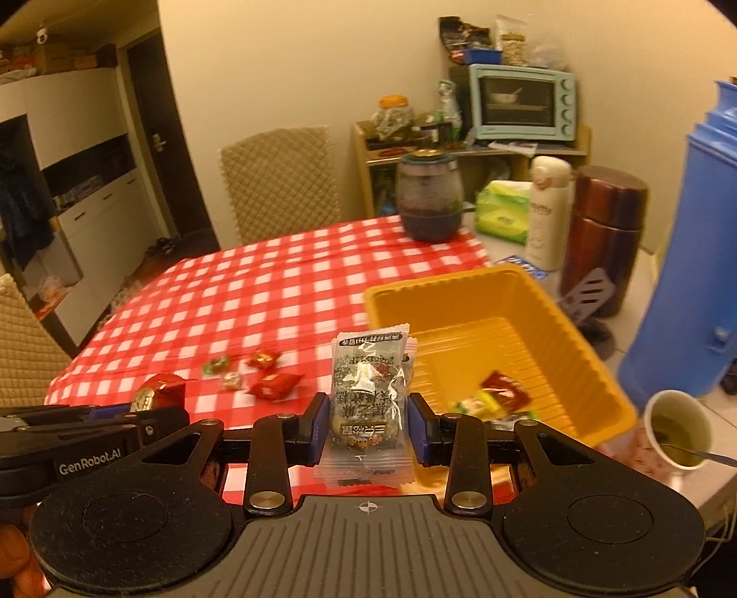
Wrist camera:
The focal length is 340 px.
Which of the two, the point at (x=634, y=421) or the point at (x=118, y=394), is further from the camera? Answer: It would be the point at (x=118, y=394).
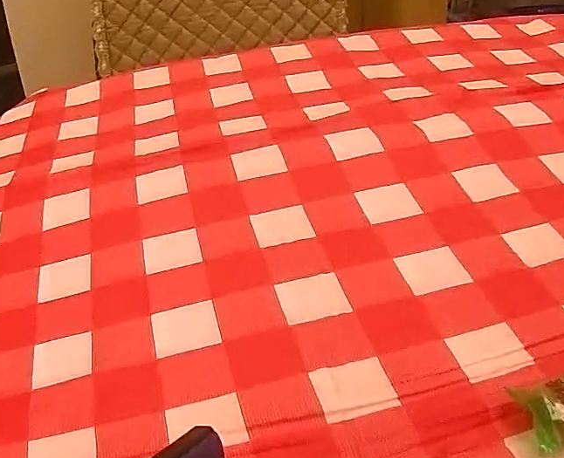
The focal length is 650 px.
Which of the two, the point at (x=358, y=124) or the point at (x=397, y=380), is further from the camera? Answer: It would be the point at (x=358, y=124).
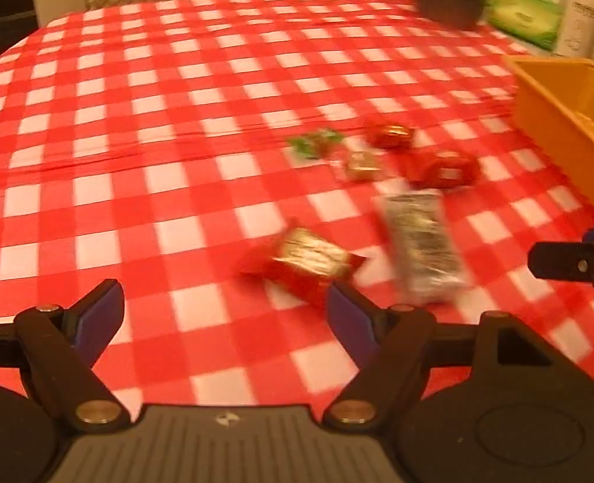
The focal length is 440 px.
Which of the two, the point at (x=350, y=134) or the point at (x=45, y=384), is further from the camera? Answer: It would be the point at (x=350, y=134).
